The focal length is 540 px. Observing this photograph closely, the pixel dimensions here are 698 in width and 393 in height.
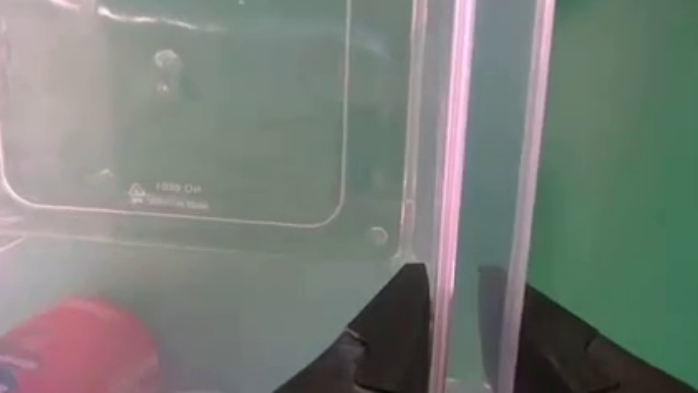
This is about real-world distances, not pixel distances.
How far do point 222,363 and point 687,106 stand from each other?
0.750 feet

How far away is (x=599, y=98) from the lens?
0.684 ft

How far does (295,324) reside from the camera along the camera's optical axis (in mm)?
246

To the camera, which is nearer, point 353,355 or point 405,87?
point 353,355

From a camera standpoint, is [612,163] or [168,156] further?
[168,156]

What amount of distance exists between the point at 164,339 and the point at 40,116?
0.111 m

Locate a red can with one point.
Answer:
[60, 362]

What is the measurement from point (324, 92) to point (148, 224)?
0.321ft

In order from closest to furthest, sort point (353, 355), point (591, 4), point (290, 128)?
point (353, 355) → point (591, 4) → point (290, 128)

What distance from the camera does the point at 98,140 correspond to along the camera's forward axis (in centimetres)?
24.5

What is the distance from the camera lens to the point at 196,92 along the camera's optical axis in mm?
236

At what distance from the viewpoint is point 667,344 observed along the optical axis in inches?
8.85

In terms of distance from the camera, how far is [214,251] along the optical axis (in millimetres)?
245

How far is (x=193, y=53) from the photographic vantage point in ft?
0.763

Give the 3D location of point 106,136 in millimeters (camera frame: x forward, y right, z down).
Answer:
(244, -104, -26)

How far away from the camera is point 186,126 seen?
239mm

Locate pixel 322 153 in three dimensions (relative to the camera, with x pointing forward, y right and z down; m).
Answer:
(0.234, -0.011, -0.019)

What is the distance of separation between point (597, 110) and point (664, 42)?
0.036 meters
